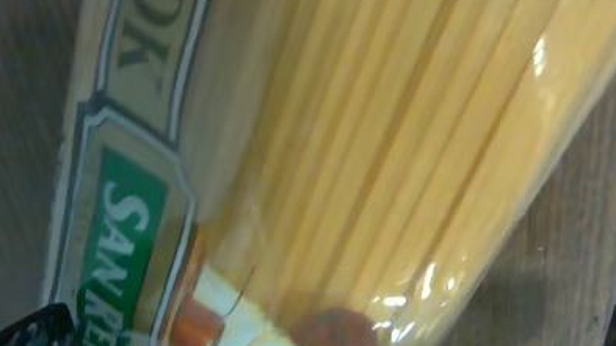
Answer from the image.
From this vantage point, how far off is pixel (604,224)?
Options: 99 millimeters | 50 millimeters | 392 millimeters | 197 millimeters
99 millimeters
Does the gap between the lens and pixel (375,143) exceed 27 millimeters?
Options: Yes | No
Yes
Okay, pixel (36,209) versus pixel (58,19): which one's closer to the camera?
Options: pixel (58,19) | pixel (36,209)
pixel (58,19)
